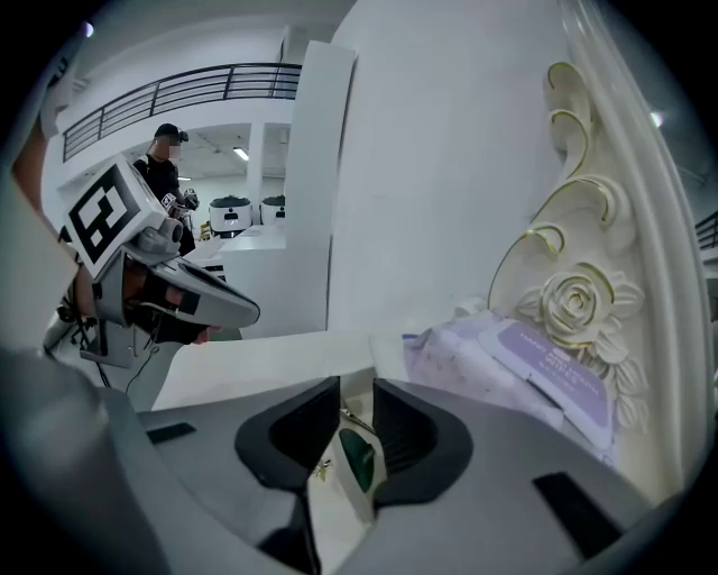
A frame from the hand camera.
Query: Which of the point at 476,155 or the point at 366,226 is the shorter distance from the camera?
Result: the point at 476,155
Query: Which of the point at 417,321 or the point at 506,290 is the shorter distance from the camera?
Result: the point at 506,290
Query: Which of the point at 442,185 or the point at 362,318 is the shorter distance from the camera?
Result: the point at 442,185
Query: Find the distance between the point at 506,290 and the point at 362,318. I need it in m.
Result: around 0.475 m
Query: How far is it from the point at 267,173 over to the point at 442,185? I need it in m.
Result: around 5.196 m
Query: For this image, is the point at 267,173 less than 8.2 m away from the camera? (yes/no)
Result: yes
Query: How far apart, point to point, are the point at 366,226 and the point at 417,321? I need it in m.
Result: around 0.344 m
